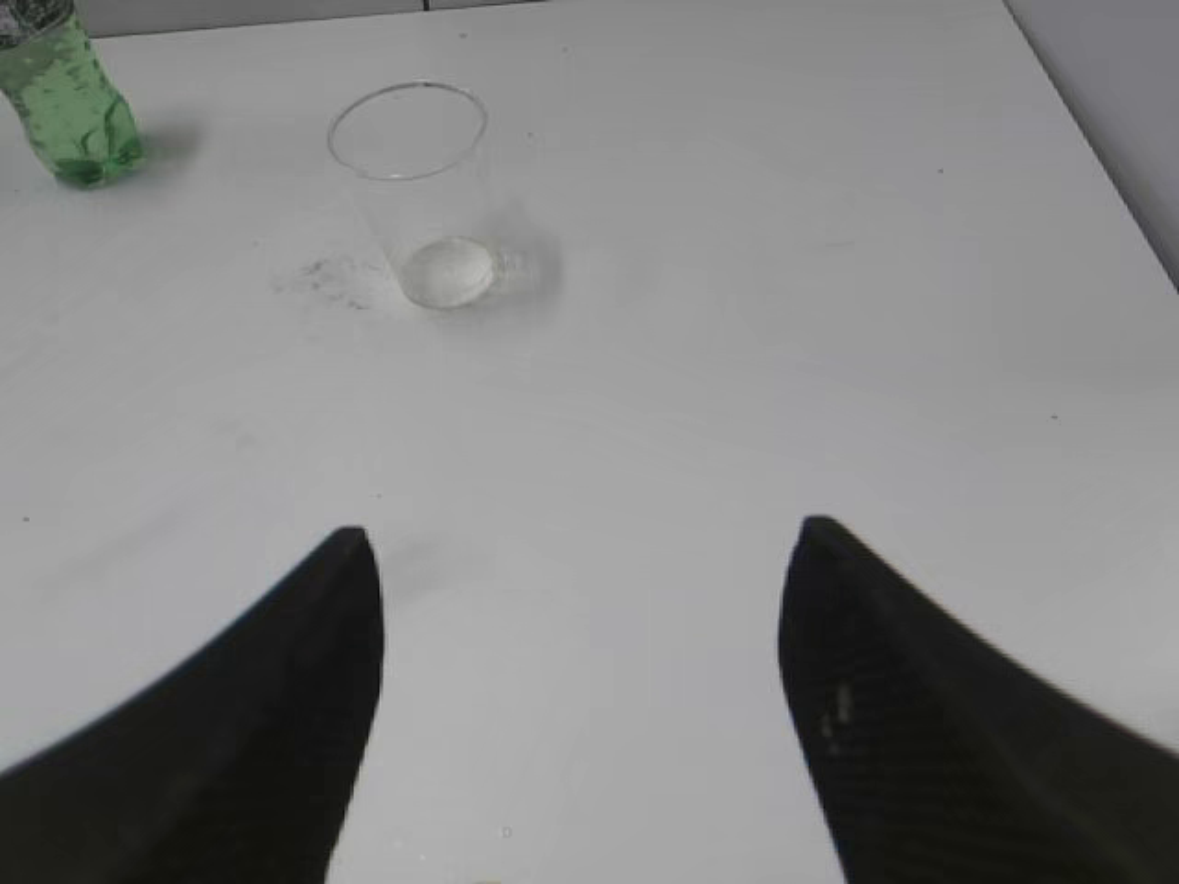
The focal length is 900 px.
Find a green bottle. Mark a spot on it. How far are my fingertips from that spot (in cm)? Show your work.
Where the fingertips would meet: at (584, 597), depth ≈ 12.1 cm
Green bottle: at (80, 124), depth ≈ 52.5 cm
Ahead = object depth - fingertip depth = 52.5 - 12.1 = 40.4 cm
Right of the fingertips ≈ -29.5 cm
Down from the fingertips ≈ -18.9 cm
Distance = √(ahead² + right² + down²) = √(40.4² + (-29.5)² + (-18.9)²) = 53.5 cm
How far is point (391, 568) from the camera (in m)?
0.375
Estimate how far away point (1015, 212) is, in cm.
48.6
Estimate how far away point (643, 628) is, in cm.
35.2
